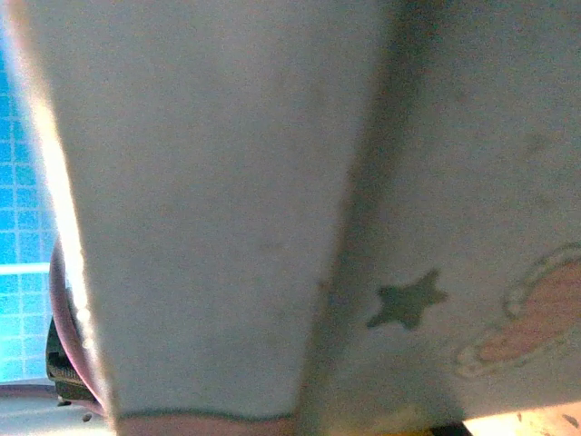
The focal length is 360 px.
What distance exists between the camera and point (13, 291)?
60.0cm

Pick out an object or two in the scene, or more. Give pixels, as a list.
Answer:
- tin (227, 182)

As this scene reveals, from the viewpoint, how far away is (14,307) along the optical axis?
23.69 inches

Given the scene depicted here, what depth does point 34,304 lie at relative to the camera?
0.61 meters

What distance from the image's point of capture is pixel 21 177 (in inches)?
23.43

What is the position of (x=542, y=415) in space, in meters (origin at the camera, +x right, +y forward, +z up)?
(0.053, 0.075, -0.041)

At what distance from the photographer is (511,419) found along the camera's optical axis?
0.08m

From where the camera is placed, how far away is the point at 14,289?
600 mm

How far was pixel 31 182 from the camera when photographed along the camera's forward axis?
59.9 centimetres

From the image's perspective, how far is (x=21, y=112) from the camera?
591mm
